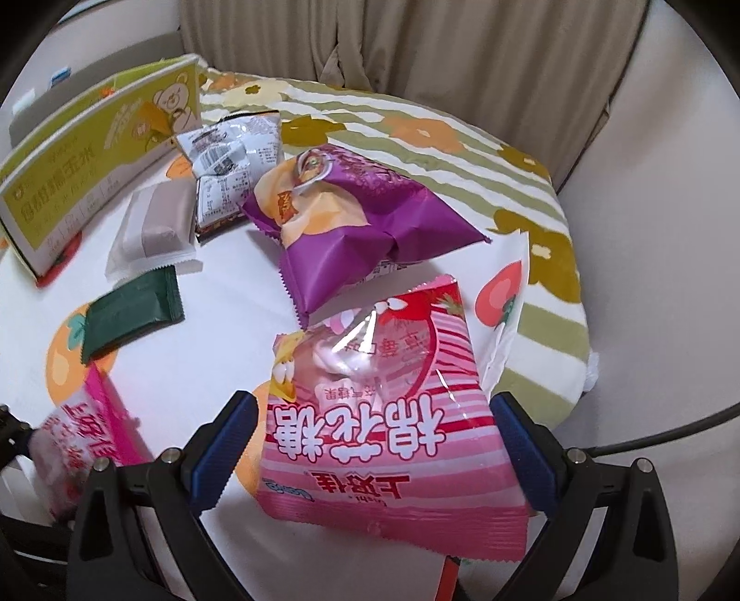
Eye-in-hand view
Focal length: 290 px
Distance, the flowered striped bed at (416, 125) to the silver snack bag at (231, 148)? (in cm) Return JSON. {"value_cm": 79.5}
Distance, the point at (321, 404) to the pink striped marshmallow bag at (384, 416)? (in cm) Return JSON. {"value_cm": 2.3}
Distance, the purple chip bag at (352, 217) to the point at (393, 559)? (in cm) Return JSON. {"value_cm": 17.8}
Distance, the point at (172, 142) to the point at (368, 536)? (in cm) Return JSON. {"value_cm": 44.1}
